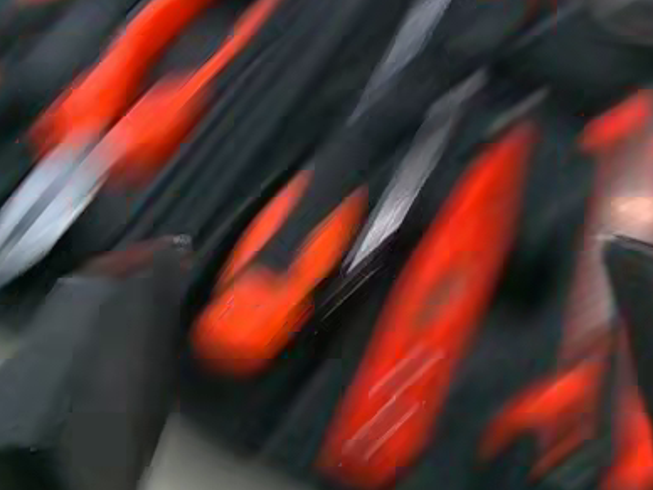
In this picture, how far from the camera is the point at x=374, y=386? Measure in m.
0.147 metres.
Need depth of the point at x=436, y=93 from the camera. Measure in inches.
7.8 inches.
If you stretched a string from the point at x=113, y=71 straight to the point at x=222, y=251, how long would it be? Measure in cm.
7.6 centimetres.
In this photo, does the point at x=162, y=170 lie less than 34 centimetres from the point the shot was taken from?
Yes.
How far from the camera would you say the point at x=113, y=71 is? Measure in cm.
19.9 centimetres.
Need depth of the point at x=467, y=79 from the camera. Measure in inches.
7.9 inches.
